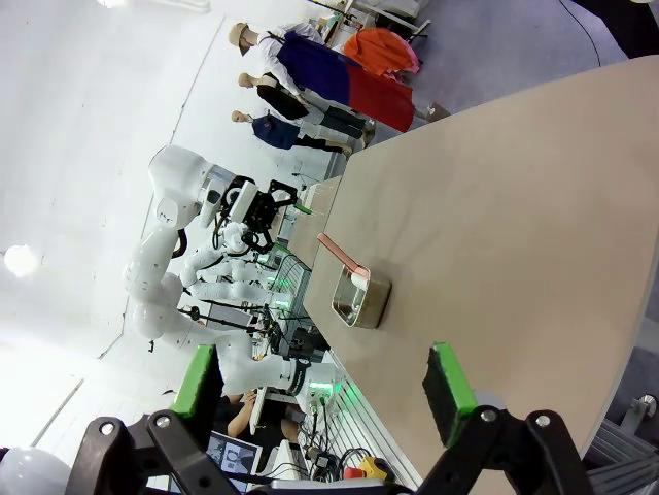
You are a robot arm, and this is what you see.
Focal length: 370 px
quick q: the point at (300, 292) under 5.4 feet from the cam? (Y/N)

N

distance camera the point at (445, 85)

9.3 feet

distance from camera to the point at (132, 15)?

12.5 feet

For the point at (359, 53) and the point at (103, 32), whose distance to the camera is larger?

The point at (103, 32)

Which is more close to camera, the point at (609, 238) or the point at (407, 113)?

The point at (609, 238)

